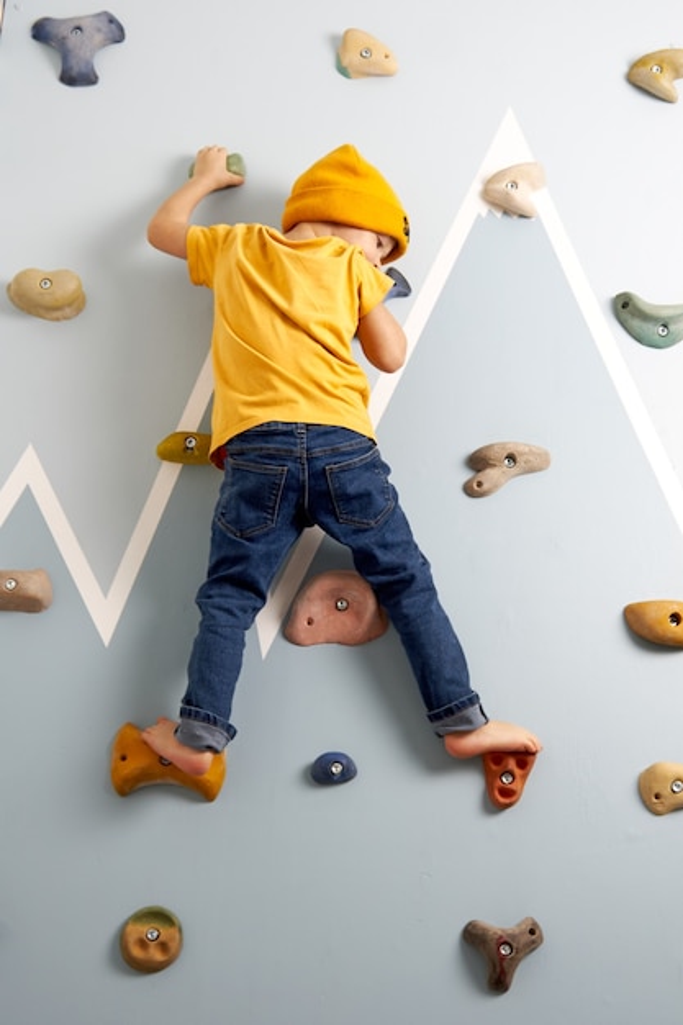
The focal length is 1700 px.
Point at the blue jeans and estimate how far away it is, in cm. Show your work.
Pixel: (266, 537)
Endpoints: (239, 436), (439, 734)
Size in pixels = sqrt((439 - 239)^2 + (734 - 436)^2) = 359 px
Physical size: about 48.0 cm
Depth = focal length * physical size / size in pixels = 1700 * 48.0 / 359 = 227.3 cm
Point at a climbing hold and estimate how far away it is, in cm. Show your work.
Pixel: (156, 768)
Endpoints: (112, 755), (221, 785)
Size in pixels = sqrt((221 - 112)^2 + (785 - 755)^2) = 113 px
Physical size: about 15.3 cm
Depth = focal length * physical size / size in pixels = 1700 * 15.3 / 113 = 230.2 cm
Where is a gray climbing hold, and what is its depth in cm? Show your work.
Pixel: (79, 43)
Endpoints: (36, 41), (125, 35)
Size in pixels = sqrt((125 - 36)^2 + (41 - 35)^2) = 89 px
Physical size: about 13.2 cm
Depth = focal length * physical size / size in pixels = 1700 * 13.2 / 89 = 252.1 cm
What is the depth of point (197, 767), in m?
2.225
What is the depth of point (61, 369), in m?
2.440
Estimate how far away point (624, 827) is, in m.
2.344
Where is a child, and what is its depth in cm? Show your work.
Pixel: (305, 436)
Endpoints: (217, 146), (452, 755)
Size in pixels = sqrt((452 - 217)^2 + (755 - 146)^2) = 653 px
Physical size: about 88.1 cm
Depth = focal length * physical size / size in pixels = 1700 * 88.1 / 653 = 229.4 cm
